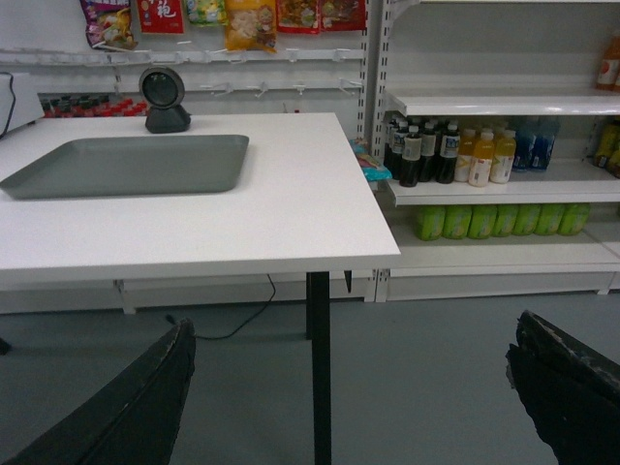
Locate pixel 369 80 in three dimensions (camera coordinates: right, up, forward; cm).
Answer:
(20.0, 60.5, 148.4)

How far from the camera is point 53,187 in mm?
580

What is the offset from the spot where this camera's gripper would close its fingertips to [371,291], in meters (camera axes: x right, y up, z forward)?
(0.199, -0.177, 1.392)

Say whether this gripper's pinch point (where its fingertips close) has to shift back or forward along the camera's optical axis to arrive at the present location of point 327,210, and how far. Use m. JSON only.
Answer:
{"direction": "forward", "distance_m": 0.437}

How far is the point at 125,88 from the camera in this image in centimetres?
142.2

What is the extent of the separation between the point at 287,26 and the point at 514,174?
1015 millimetres

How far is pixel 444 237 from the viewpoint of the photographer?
159.9cm

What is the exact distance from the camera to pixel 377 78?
147.8 centimetres

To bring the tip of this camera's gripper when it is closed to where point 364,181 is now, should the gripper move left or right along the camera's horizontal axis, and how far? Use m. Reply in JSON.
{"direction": "right", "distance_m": 0.068}

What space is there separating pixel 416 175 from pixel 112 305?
1.207 m

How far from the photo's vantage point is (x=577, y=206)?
154.4 cm

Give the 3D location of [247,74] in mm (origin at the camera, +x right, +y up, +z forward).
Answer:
(-256, 608, 1427)

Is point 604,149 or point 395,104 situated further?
point 604,149

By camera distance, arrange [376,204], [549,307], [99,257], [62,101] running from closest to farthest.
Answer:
[99,257] < [376,204] < [62,101] < [549,307]

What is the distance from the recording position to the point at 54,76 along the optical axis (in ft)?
4.550

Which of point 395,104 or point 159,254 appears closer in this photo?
point 159,254

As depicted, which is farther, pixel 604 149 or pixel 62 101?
pixel 604 149

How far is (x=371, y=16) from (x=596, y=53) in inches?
34.36

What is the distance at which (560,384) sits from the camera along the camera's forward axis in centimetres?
8.2

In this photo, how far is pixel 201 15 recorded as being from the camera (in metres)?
1.290

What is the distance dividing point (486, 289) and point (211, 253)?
133.3 cm

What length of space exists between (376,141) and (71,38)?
1156 millimetres

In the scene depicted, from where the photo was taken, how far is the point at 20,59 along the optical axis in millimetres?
1333

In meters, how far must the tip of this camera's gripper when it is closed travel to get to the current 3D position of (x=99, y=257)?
0.420

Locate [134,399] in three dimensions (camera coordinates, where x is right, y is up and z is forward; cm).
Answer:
(-3.4, -3.0, 7.1)

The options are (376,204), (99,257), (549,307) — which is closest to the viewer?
(99,257)
